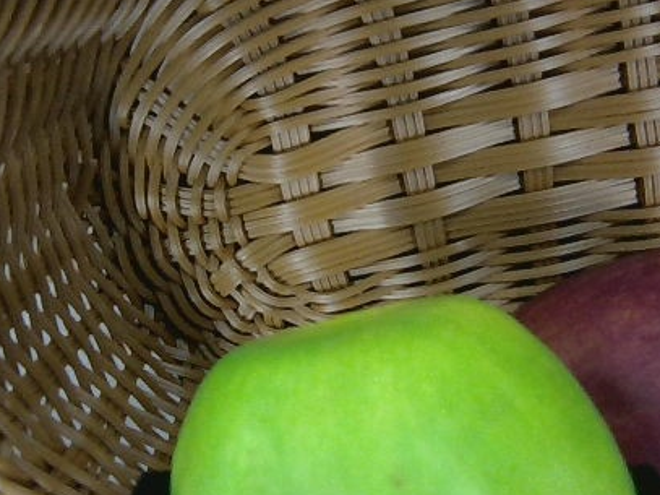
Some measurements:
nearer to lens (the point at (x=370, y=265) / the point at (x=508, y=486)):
point at (x=508, y=486)
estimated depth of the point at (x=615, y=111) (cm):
20.2
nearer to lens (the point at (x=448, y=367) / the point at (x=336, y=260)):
point at (x=448, y=367)
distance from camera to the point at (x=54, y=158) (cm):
19.2
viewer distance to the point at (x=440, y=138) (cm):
20.3
